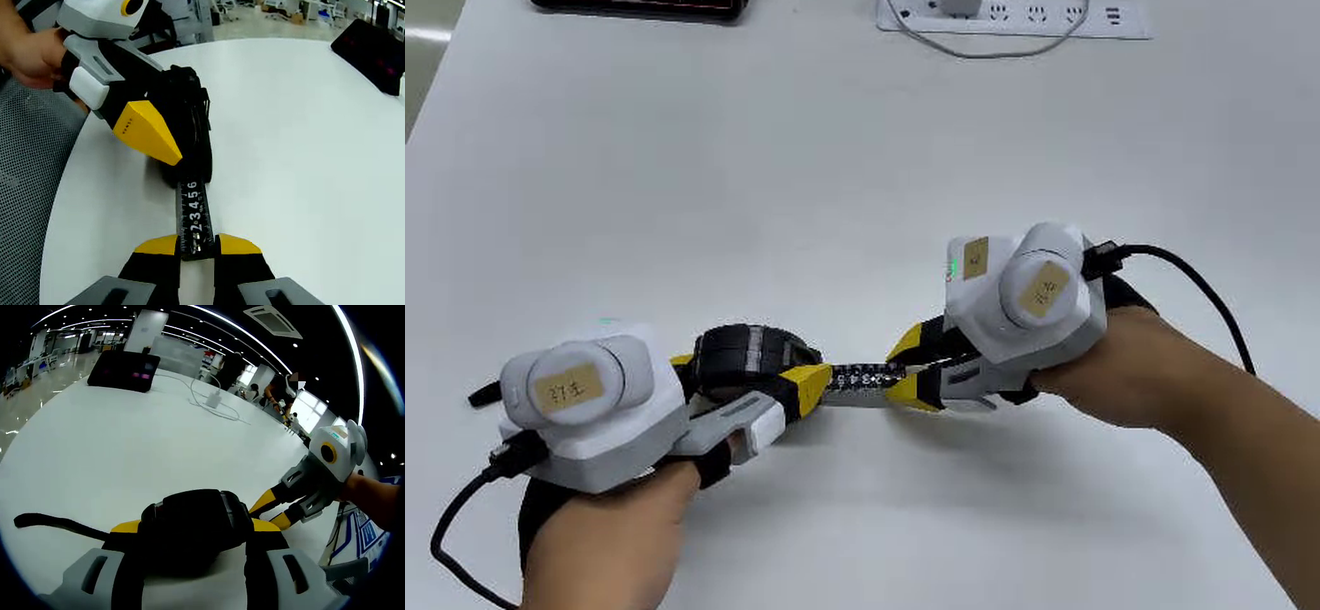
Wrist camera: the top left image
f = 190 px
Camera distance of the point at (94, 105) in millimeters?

Approximately 124 mm

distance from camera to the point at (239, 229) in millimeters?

Approximately 139 mm

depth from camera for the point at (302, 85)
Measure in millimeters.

Approximately 245 mm

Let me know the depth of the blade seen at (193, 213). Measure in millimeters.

Approximately 127 mm

